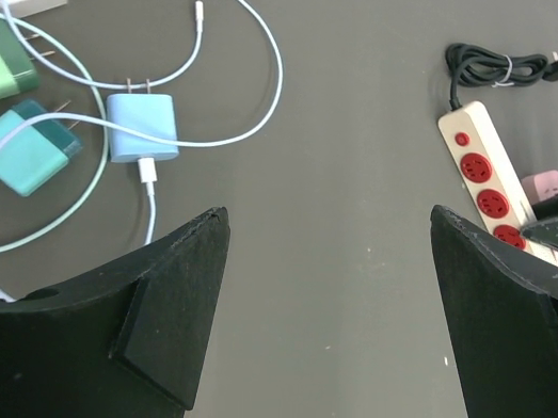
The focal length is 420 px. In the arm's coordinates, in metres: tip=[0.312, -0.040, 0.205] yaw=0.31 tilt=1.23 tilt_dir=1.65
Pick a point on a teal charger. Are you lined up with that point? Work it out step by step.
Teal charger: at (41, 150)
Where the gripper would land if lowered straight down: (192, 252)
Offset right in the picture ~ -0.101 m
Offset up in the picture ~ 0.051 m
Picture right, in the arm's axes = (cos(yaw), sin(yaw)) = (cos(0.31), sin(0.31)) = (0.952, 0.305)
Picture up, in the arm's axes = (-sin(yaw), cos(yaw)) = (-0.305, 0.952)
Move = offset right * picture right + offset up * picture up = -0.101 * (0.952, 0.305) + 0.051 * (-0.305, 0.952) = (-0.112, 0.018) m
New position = tip + move = (0.312, -0.040) + (-0.112, 0.018) = (0.200, -0.022) m
Distance to move = sqrt((-0.112)**2 + 0.018**2) = 0.113 m
Lined up (within 0.02 m)? 0.113 >= 0.02, so no
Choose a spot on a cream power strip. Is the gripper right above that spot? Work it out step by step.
Cream power strip: at (467, 130)
Where the gripper would land if lowered straight down: (192, 252)
Offset right in the picture ~ 0.267 m
Offset up in the picture ~ 0.136 m
Picture right, in the arm's axes = (cos(yaw), sin(yaw)) = (cos(0.31), sin(0.31)) = (0.952, 0.305)
Picture up, in the arm's axes = (-sin(yaw), cos(yaw)) = (-0.305, 0.952)
Move = offset right * picture right + offset up * picture up = 0.267 * (0.952, 0.305) + 0.136 * (-0.305, 0.952) = (0.213, 0.211) m
New position = tip + move = (0.312, -0.040) + (0.213, 0.211) = (0.525, 0.171) m
Distance to move = sqrt(0.213**2 + 0.211**2) = 0.300 m
Lined up (within 0.02 m)? 0.300 >= 0.02, so no
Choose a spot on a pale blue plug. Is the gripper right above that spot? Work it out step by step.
Pale blue plug: at (147, 113)
Where the gripper would land if lowered straight down: (192, 252)
Offset right in the picture ~ -0.046 m
Offset up in the picture ~ 0.088 m
Picture right, in the arm's axes = (cos(yaw), sin(yaw)) = (cos(0.31), sin(0.31)) = (0.952, 0.305)
Picture up, in the arm's axes = (-sin(yaw), cos(yaw)) = (-0.305, 0.952)
Move = offset right * picture right + offset up * picture up = -0.046 * (0.952, 0.305) + 0.088 * (-0.305, 0.952) = (-0.071, 0.070) m
New position = tip + move = (0.312, -0.040) + (-0.071, 0.070) = (0.241, 0.030) m
Distance to move = sqrt((-0.071)**2 + 0.070**2) = 0.100 m
Lined up (within 0.02 m)? 0.100 >= 0.02, so no
